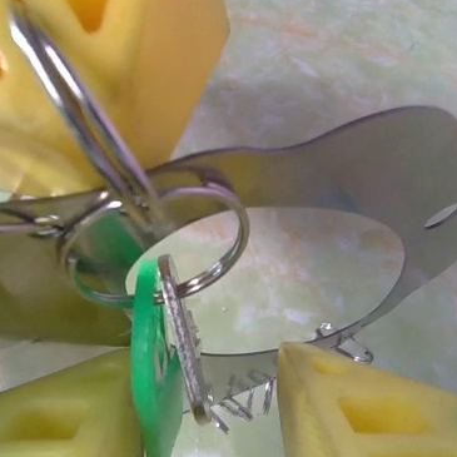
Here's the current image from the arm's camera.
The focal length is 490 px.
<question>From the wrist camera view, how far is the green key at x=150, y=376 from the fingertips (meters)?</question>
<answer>0.023</answer>
